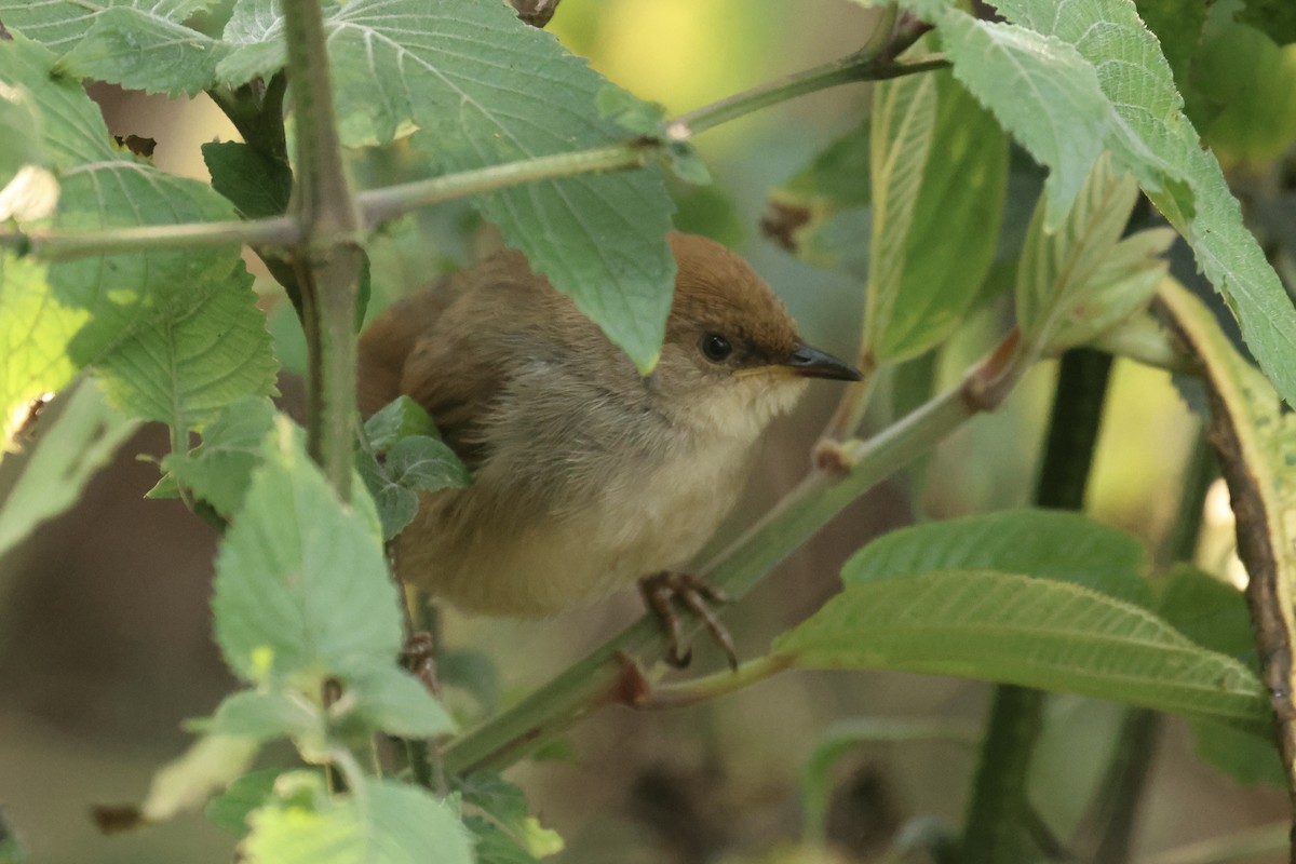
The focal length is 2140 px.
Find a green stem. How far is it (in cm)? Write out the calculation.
Location: (737, 567)
Edge pixels: (453, 773), (1016, 358)
Size in the image = √((1016 − 453)² + (773 − 358)²) = 699 px
Physical size ≈ 9.8 cm
Depth = focal length × physical size / size in the image = 2140 × 9.8 / 699 = 30.0 cm
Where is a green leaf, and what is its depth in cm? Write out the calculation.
Location: (1026, 640)
Edge pixels: (782, 636), (1256, 679)
Size in the image = √((1256 − 782)² + (679 − 636)²) = 476 px
Physical size ≈ 6.1 cm
Depth = focal length × physical size / size in the image = 2140 × 6.1 / 476 = 27.4 cm
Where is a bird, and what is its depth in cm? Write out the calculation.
Location: (585, 434)
Edge pixels: (395, 539), (854, 368)
Size in the image = √((854 − 395)² + (539 − 368)²) = 490 px
Physical size ≈ 8.1 cm
Depth = focal length × physical size / size in the image = 2140 × 8.1 / 490 = 35.4 cm
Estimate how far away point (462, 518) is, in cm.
33.9
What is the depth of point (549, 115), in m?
0.233
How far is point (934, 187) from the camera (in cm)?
31.0
